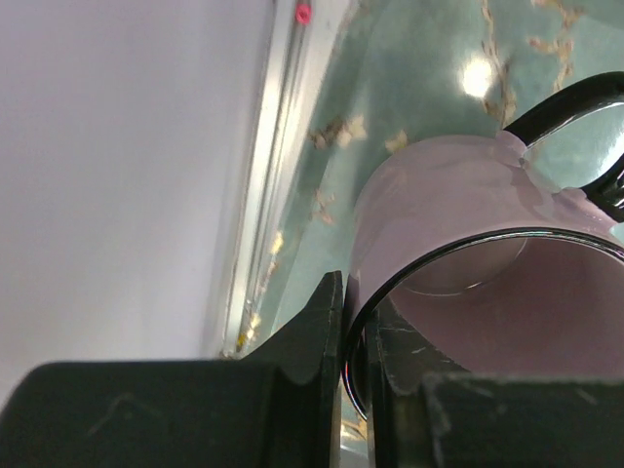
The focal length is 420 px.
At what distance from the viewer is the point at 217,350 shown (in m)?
0.28

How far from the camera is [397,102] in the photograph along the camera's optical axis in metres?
0.17

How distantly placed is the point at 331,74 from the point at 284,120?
7.1 centimetres

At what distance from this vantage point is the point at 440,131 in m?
0.17

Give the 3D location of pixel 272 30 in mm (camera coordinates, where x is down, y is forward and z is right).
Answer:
(-104, 217, -20)

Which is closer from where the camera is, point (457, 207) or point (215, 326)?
point (457, 207)

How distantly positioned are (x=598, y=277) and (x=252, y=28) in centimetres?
17.8

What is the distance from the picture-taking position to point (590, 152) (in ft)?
0.53

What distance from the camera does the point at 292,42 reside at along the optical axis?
8.51 inches

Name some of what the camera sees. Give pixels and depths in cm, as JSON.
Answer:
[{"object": "pink mug", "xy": [459, 205], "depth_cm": 10.2}, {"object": "teal blossom-patterned tray", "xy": [420, 58], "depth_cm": 16.1}]

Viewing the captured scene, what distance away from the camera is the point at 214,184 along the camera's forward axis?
216 mm

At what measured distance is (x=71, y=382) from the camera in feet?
0.12

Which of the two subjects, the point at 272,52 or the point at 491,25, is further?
the point at 272,52

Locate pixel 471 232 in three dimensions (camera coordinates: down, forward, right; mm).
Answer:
(0, 93, 36)

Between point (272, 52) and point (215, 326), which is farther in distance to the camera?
point (215, 326)

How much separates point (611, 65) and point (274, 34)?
0.15 m

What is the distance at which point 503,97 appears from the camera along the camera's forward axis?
16.0 centimetres

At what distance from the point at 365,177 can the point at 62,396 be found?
6.51 inches
